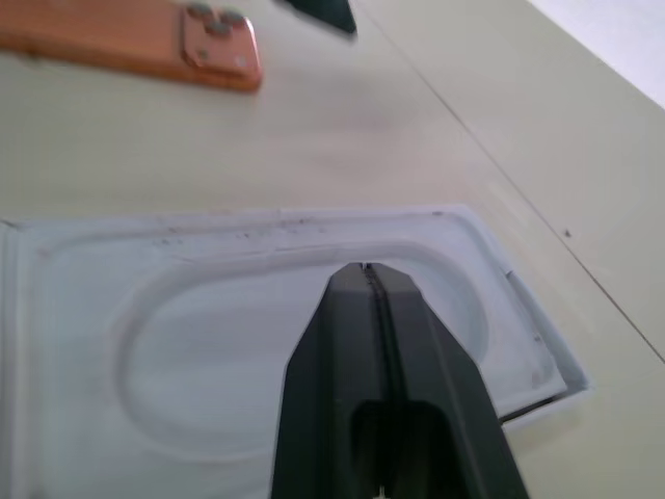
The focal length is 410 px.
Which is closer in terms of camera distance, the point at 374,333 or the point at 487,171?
the point at 374,333

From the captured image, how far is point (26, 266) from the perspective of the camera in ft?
0.39

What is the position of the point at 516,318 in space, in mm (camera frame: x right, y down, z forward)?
(78, 28, 167)

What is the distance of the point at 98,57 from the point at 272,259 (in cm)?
15.4

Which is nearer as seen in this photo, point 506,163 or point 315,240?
point 315,240

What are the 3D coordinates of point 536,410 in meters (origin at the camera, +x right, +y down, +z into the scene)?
(0.077, 0.059, 0.150)

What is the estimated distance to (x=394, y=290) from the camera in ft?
0.25

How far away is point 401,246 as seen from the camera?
0.556ft

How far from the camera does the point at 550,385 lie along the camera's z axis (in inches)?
6.20

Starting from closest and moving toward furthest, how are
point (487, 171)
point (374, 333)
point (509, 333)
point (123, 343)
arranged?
point (374, 333) → point (123, 343) → point (509, 333) → point (487, 171)

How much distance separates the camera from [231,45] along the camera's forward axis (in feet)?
0.80

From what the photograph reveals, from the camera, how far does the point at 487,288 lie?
17.1cm

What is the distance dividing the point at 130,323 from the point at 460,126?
0.873 feet

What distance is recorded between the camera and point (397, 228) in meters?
0.18

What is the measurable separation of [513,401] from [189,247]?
0.411 ft

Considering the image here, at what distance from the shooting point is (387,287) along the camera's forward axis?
7.7cm

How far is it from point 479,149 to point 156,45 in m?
0.21
